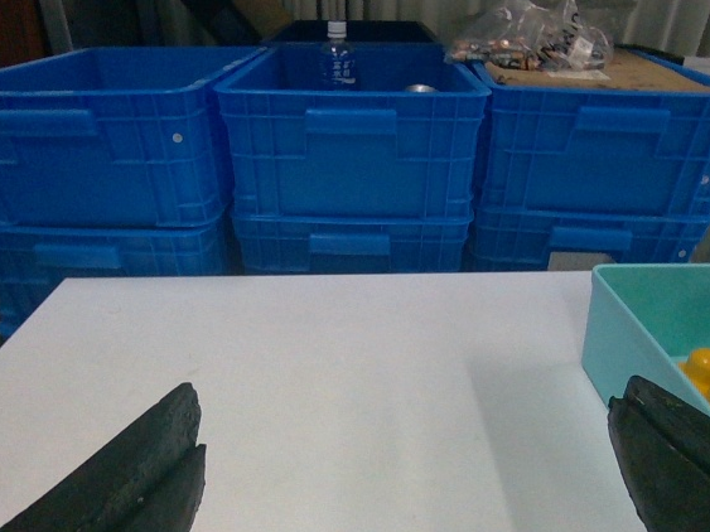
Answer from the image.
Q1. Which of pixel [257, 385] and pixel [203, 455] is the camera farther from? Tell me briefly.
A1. Pixel [257, 385] is the more distant one.

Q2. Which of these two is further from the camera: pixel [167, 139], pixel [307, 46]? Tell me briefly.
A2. pixel [307, 46]

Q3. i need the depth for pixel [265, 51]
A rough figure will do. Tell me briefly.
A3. Around 86 cm.

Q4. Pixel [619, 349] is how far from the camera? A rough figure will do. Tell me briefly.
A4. Maybe 39 cm.

